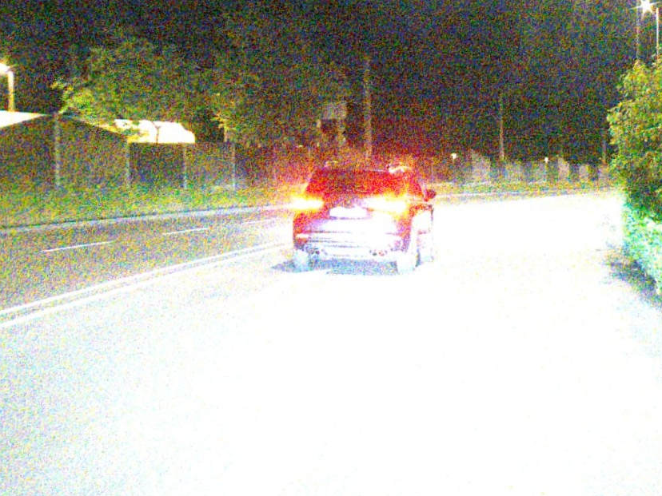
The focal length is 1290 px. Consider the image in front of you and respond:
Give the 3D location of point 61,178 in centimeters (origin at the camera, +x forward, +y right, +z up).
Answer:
(3760, -760, 190)

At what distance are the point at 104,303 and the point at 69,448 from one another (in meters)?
7.44

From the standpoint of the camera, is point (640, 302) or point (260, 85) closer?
point (640, 302)

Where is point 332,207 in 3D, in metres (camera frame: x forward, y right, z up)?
(18.02, 0.03, 0.55)

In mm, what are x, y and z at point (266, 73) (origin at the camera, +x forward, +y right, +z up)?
(50782, -2509, 6542)

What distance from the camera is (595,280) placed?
18.8 metres

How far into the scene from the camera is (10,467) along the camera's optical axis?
6841 mm

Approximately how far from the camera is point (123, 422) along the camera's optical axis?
793 cm

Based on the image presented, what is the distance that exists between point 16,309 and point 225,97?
120 ft

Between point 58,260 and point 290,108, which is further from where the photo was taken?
point 290,108

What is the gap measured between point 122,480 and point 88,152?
109 feet

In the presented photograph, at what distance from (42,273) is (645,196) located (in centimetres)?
904

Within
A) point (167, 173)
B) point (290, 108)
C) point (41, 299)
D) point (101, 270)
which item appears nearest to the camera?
point (41, 299)

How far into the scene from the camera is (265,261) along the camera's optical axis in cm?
2122

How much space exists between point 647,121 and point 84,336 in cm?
914

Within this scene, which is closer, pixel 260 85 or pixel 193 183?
pixel 193 183

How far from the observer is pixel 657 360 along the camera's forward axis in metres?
10.6

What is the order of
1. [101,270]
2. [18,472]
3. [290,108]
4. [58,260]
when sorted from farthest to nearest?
[290,108]
[58,260]
[101,270]
[18,472]

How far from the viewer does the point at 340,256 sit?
18.2 m

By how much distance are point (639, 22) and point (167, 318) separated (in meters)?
32.8

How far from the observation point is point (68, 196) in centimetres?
3461

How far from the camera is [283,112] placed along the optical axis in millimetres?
50676

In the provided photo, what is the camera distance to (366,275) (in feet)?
61.7
